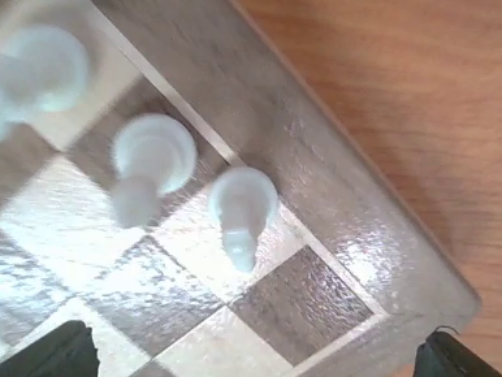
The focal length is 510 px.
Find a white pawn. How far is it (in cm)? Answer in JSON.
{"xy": [154, 150], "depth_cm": 11.8}
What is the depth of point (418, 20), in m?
0.139
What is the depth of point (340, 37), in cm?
14.1
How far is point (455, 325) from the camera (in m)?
0.149
